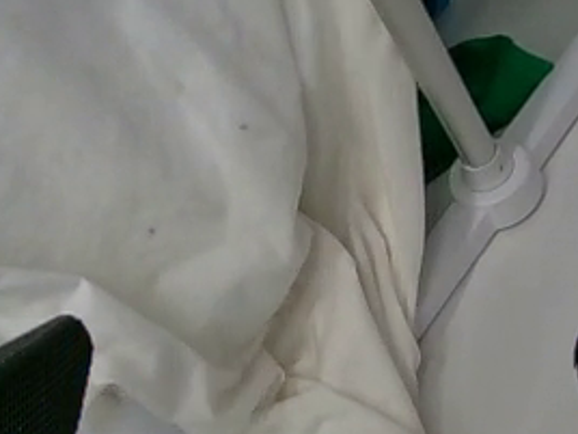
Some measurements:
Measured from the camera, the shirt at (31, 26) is 42 centimetres away.
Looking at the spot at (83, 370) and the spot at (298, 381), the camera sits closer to the spot at (83, 370).
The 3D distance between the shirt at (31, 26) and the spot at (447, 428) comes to 31 centimetres.
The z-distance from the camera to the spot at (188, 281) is 48 centimetres.
